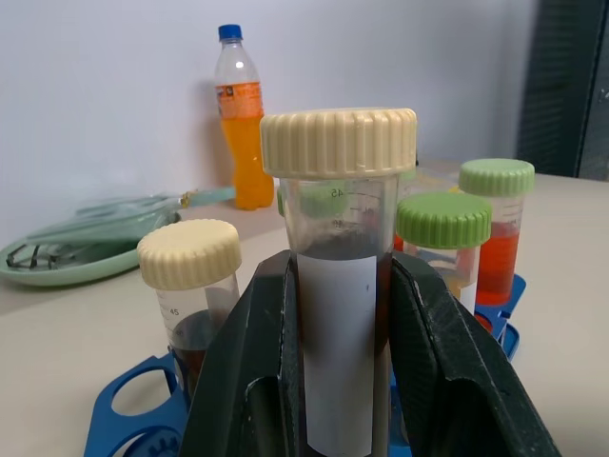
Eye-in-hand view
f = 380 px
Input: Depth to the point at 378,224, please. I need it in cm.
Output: Roughly 7.8 cm
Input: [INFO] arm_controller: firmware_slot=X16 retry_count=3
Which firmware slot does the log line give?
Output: The log line gives firmware slot X16.
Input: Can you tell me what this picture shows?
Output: A dark gripper is holding a capped plastic tube with a blank white label above a light table, with other capped tubes and an orange drink bottle behind it.
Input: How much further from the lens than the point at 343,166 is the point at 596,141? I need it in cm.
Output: Roughly 92.8 cm
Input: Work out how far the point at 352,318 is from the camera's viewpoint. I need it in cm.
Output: Roughly 8.1 cm
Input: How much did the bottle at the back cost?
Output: I can't tell its price from a photo.
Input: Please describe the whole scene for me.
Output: My dark gripper fingers are around a clear tube with a cream screw cap, and more tubes with cream or green caps stand in blue holders on a pale table. Behind them are a bottle of orange drink and a pale green plate with some items on it. A plain light wall fills the background, with something dark at the right edge.
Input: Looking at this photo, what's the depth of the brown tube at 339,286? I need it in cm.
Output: Roughly 7.9 cm
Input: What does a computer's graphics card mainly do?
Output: It mainly renders images and video for display on a screen.
